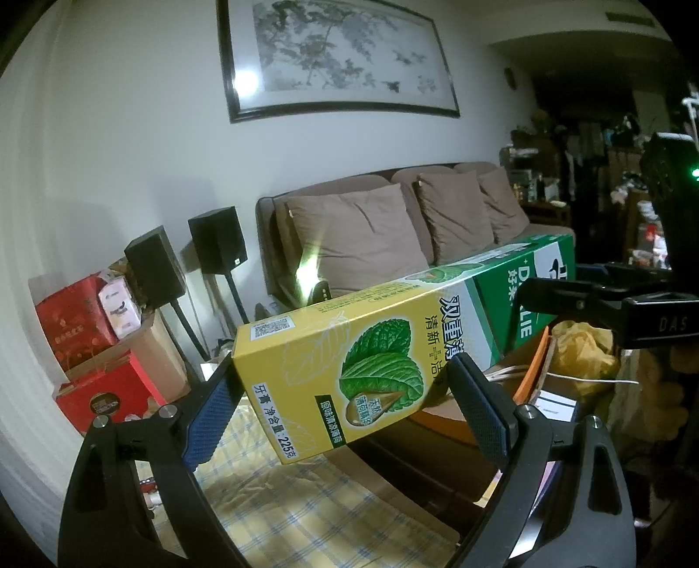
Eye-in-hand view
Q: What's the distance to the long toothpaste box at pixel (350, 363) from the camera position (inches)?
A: 3.7
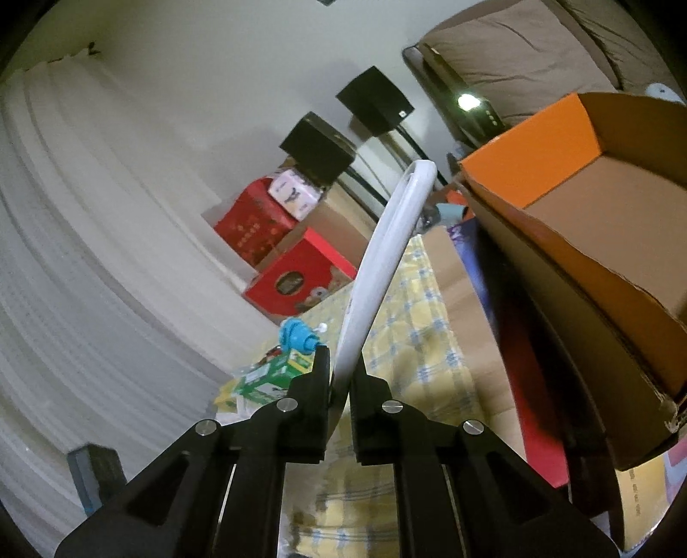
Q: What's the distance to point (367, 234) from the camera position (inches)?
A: 34.8
